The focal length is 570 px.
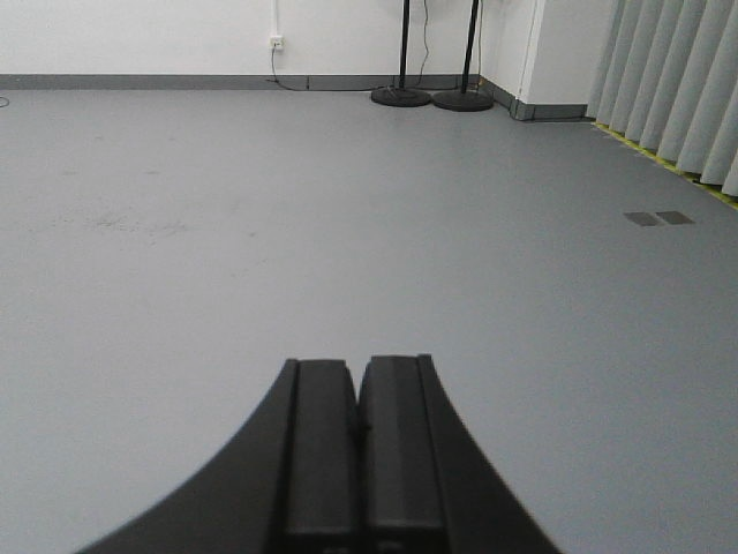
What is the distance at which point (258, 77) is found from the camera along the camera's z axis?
370.2cm

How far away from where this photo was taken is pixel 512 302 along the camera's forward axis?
167.7 cm

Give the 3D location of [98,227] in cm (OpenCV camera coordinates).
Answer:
(-91.4, -9.2, 199.8)

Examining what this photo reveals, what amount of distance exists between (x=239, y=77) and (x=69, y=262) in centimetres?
222.4

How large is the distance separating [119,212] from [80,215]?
0.133 metres

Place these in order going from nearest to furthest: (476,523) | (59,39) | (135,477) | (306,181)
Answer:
(476,523)
(135,477)
(306,181)
(59,39)

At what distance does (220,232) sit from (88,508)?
1.088 m

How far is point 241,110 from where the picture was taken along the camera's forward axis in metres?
3.304

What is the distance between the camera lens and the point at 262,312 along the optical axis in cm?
159.2

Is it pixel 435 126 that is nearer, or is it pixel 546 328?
pixel 546 328

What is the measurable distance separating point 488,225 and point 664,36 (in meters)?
1.413

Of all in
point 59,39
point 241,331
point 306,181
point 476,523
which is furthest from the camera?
point 59,39

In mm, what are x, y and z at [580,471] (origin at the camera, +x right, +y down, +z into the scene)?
(442, 435, 1154)

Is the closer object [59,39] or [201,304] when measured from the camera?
[201,304]

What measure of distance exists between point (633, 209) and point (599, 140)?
0.859 metres

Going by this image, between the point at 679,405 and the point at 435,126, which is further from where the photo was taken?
the point at 435,126

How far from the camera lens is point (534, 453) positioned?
119.0cm

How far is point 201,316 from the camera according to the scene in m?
1.565

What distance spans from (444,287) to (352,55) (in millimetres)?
2463

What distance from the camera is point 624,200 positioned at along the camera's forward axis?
7.685 feet

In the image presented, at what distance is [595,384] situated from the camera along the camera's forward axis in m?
1.379

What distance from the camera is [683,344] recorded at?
152.9 cm

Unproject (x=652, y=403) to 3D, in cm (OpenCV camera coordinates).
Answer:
(67.4, 34.4, 133.1)
